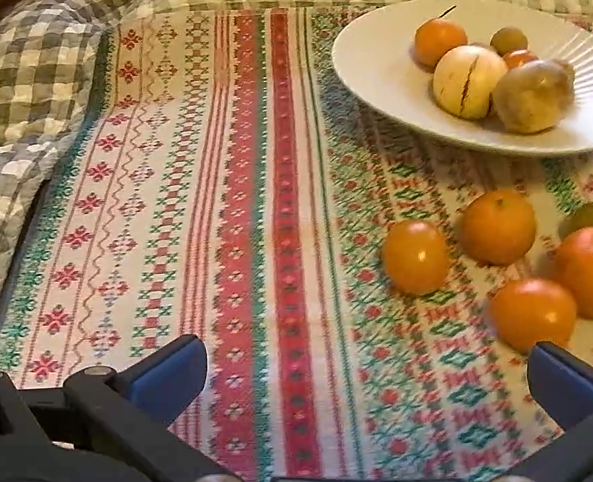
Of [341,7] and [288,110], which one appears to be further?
[341,7]

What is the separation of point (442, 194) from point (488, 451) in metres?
0.150

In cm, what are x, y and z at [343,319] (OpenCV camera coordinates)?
(2.1, 3.6, 22.6)

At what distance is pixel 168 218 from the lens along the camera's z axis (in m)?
0.284

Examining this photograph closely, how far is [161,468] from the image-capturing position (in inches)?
2.68

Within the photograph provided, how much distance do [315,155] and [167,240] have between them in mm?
105

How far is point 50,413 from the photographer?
89mm

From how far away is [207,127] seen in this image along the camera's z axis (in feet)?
1.117

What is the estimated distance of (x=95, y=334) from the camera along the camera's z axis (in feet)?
0.765

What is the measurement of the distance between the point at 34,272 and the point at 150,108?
16.2cm

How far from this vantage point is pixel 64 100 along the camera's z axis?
0.327 metres

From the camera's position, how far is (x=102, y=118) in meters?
0.361

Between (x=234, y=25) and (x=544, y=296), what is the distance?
0.324m

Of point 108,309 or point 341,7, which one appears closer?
point 108,309

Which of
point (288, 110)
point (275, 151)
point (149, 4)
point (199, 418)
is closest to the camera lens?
point (199, 418)

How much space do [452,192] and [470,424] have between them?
0.457 feet

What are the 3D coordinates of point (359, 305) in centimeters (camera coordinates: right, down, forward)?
(2.9, 3.0, 23.0)

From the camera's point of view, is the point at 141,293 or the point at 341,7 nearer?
the point at 141,293

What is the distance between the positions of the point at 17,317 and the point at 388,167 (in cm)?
22.8

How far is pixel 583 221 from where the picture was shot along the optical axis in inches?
8.83

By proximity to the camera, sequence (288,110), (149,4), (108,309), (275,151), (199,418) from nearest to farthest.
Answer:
(199,418), (108,309), (275,151), (288,110), (149,4)

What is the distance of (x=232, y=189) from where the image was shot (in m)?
0.295

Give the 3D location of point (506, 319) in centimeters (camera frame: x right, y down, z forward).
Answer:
(8.7, 3.4, 19.6)
